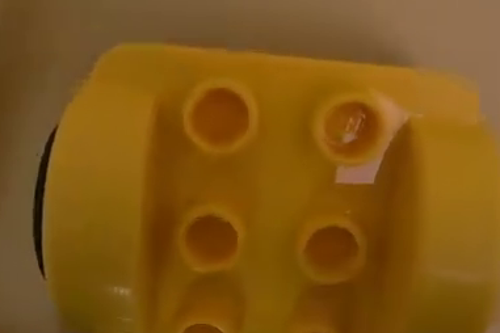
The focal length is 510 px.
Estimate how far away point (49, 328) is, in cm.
10.5
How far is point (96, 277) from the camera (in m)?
0.06
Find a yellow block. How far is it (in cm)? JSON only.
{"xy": [269, 231], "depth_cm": 6.9}
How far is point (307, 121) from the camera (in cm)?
6.6
